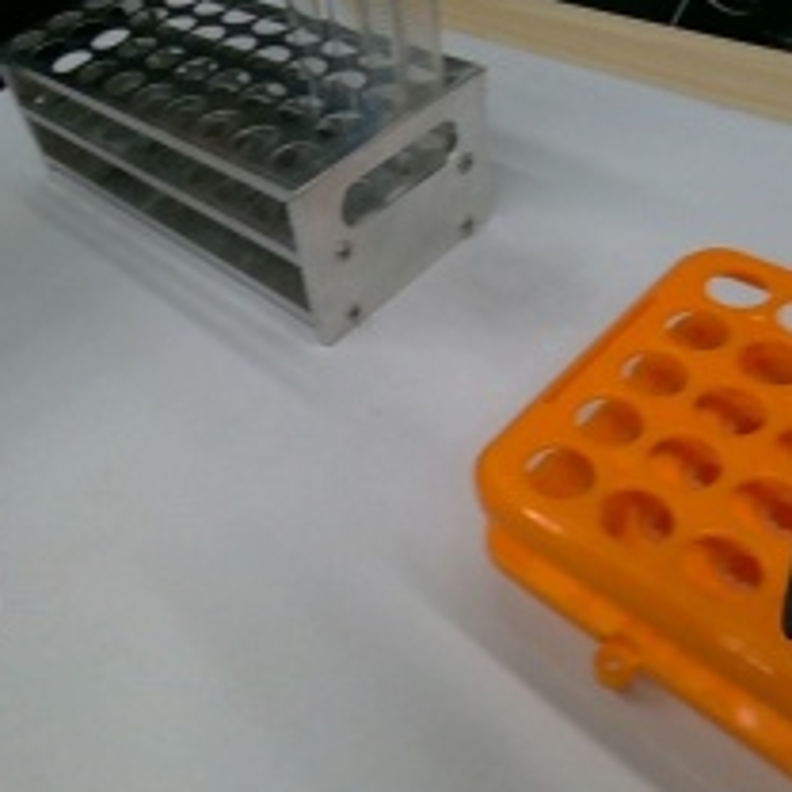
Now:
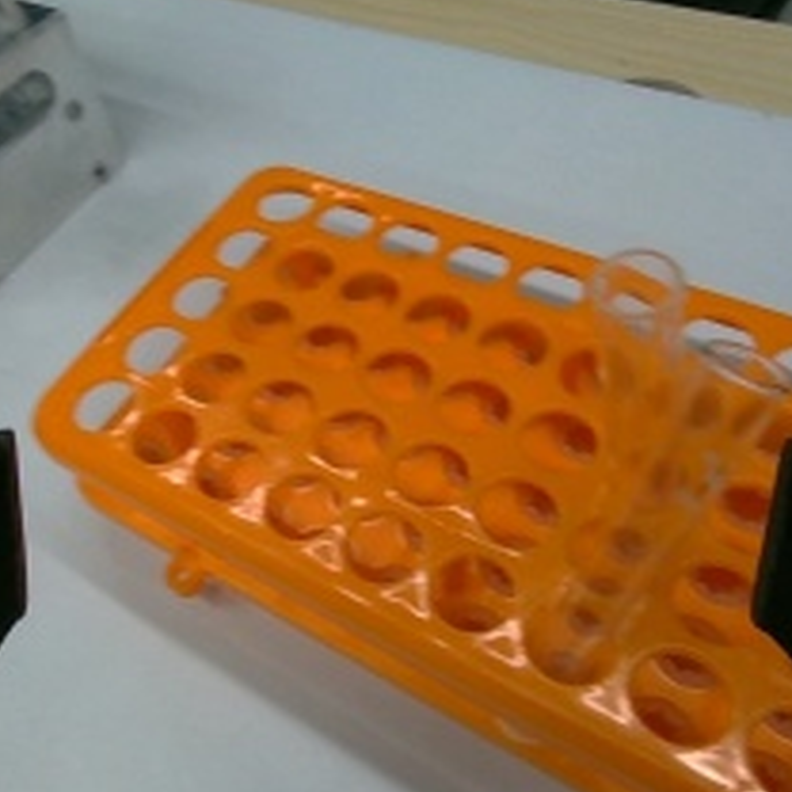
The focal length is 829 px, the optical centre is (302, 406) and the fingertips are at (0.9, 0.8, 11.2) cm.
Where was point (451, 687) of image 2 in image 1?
out of view
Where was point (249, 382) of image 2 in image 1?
[722, 468]
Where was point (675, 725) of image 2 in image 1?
out of view
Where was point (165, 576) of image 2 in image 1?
[592, 664]
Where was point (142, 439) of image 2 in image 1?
[601, 513]
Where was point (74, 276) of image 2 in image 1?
[440, 323]
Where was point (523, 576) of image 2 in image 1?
out of view
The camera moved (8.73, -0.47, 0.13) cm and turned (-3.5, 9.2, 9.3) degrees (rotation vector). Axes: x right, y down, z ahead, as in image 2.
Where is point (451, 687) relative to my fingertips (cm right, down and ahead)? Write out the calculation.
In image 1: out of view, so can't triangulate
Depth ≈ 18.1 cm
Right of the camera = (x - centre x) * depth / focal length = (451 - 302) * 18.1 / 829 = 3.3 cm
Down from the camera = (y - centre y) * depth / focal length = (687 - 406) * 18.1 / 829 = 6.1 cm
Offset = (right, down, depth) - fingertips = (3.3, 6.1, 18.1) - (0.9, 0.8, 11.2) = (2.4, 5.3, 6.9) cm
Between the fingers? no
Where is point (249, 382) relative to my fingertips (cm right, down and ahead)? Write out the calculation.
In image 1: (722, 468)
Lens distortion: small
With the camera's turn undone = (722, 468) rotated by (3.5, -9.2, -9.3) degrees = (567, 361)
Parallax in x = 567 - 249 = 318 px
Pixels from centre = 567 - 302 = 265 px
Depth = (focal length * move right - pixels from centre * move ahead) / parallax = (829 * 8.73 - 265 * 0.13) / 318 = (7237.17 - 34.45) / 318 = 7202.72 / 318 = 22.7 cm
Right of the camera = (x - centre x) * depth / focal length = (249 - 302) * 22.7 / 829 = -1.5 cm
Down from the camera = (y - centre y) * depth / focal length = (382 - 406) * 22.7 / 829 = -0.7 cm
Offset = (right, down, depth) - fingertips = (-1.5, -0.7, 22.7) - (0.9, 0.8, 11.2) = (-2.4, -1.5, 11.5) cm
Between the fingers? no
